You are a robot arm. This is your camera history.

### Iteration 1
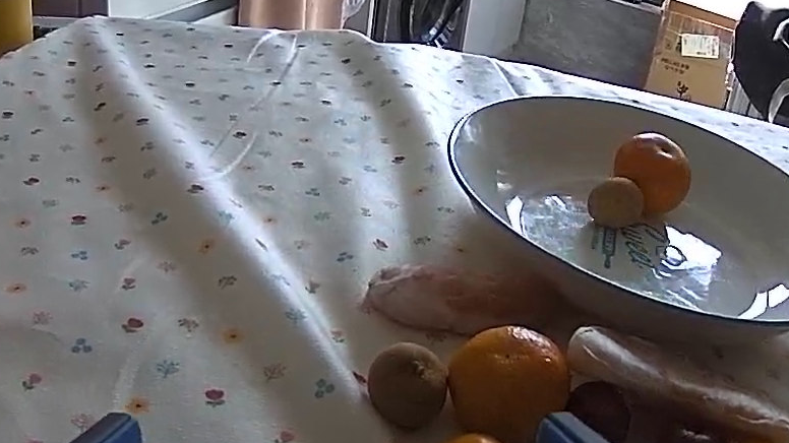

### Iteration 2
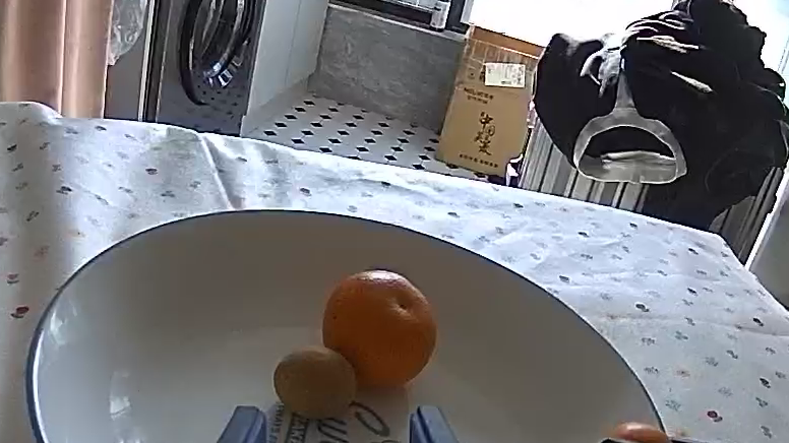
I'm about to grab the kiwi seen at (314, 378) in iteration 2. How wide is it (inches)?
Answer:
1.1
